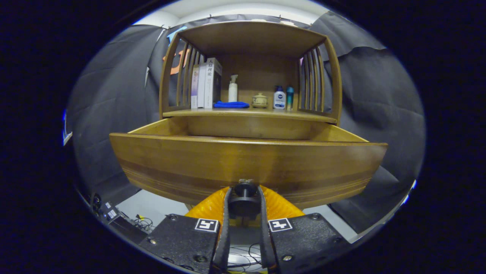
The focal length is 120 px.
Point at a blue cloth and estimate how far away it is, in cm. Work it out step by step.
Location: (233, 105)
Endpoints: (214, 104), (248, 104)
Size in the image = 248 - 214 = 34 px
Real size ≈ 14.8 cm
Distance from the camera = focal length * real size / size in the image = 120 * 14.8 / 34 = 52.2 cm
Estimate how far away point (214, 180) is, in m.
0.142
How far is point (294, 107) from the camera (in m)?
0.615
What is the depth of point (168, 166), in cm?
13.9
